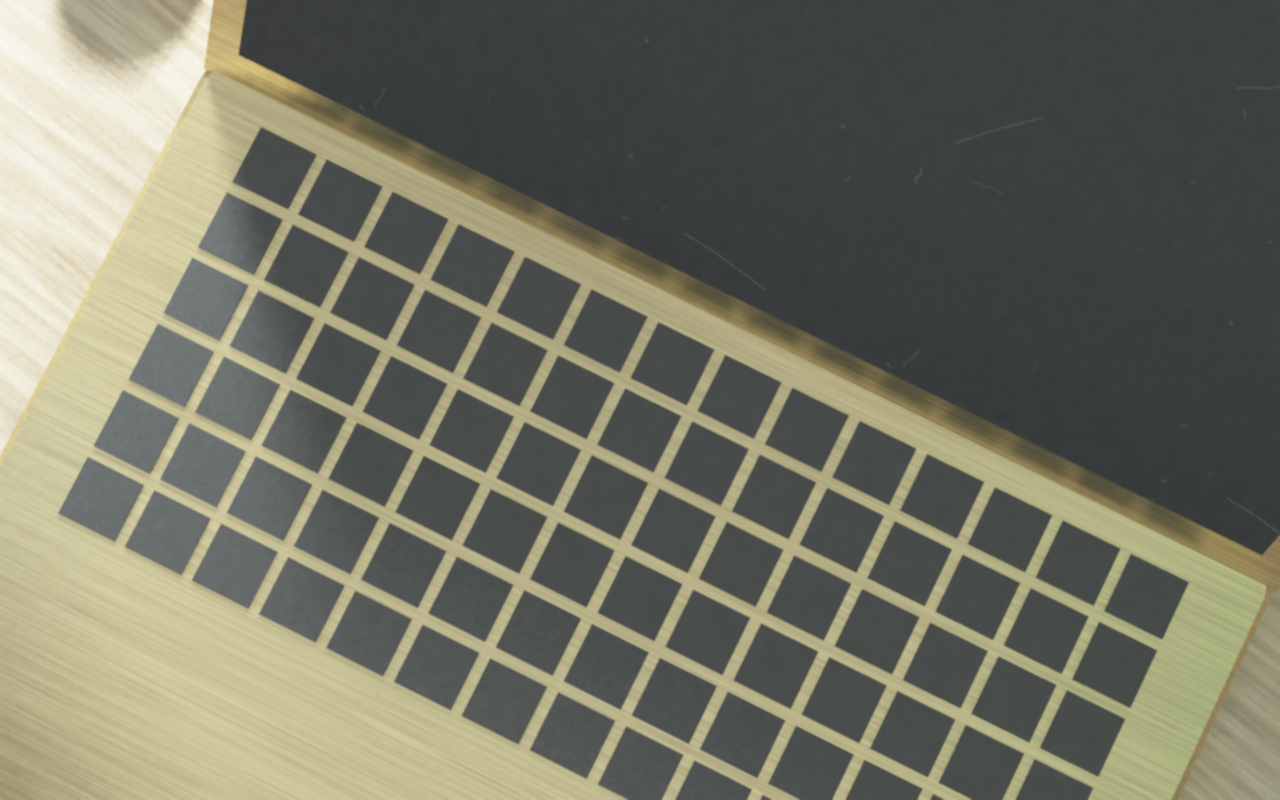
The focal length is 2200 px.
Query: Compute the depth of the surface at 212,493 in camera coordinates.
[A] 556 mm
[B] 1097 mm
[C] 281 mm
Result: A
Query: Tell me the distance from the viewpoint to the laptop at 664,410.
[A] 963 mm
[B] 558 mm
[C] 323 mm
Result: B
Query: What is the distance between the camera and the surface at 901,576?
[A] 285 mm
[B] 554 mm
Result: B
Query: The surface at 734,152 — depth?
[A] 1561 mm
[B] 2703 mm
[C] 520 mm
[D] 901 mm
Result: C
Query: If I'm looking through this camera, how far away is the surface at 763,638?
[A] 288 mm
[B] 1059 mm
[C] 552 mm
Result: C
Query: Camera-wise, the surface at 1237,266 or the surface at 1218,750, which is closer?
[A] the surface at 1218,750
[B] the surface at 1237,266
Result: B
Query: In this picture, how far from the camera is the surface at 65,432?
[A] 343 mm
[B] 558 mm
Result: B
